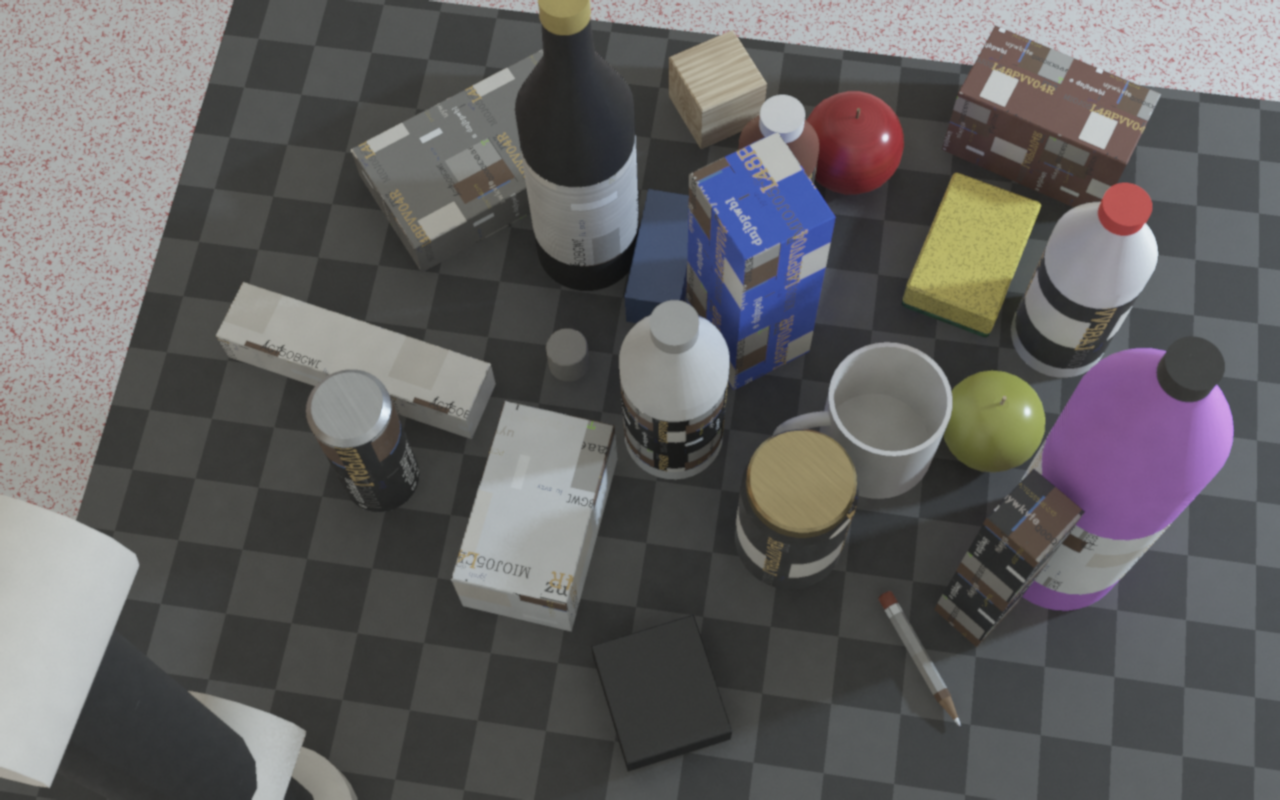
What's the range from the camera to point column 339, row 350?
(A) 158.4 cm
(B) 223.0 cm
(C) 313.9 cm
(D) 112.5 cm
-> D
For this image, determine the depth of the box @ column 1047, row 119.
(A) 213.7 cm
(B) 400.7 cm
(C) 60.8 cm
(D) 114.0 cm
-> D
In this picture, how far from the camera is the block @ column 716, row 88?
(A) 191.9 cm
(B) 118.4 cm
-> B
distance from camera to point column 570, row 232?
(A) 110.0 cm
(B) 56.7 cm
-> A
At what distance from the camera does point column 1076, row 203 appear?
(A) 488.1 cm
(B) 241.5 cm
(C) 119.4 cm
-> C
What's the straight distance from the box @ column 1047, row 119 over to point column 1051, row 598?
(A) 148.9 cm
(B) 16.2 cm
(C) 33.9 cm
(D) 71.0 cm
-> C
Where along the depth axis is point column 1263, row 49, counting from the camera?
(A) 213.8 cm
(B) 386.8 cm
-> A
